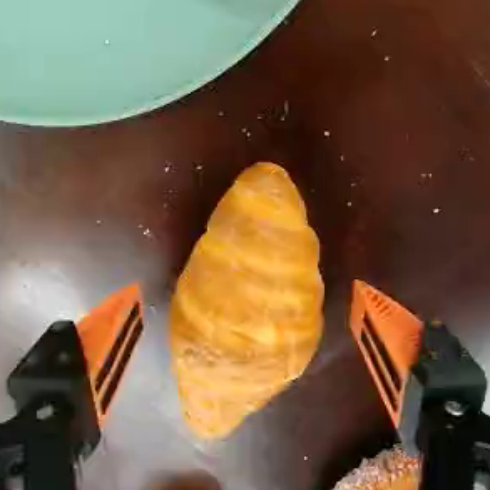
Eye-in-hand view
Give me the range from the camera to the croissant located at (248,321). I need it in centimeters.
I'd say 15.9 centimeters.
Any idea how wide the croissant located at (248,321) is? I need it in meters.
roughly 0.064 meters
